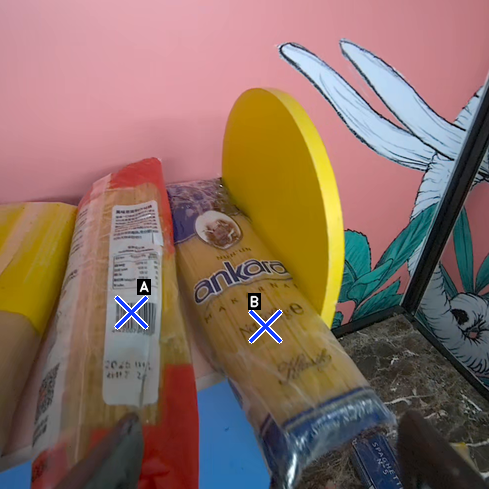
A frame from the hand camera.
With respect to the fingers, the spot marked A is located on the left.
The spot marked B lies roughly 107 millimetres from the fingertips.
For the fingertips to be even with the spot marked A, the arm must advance 99 millimetres.
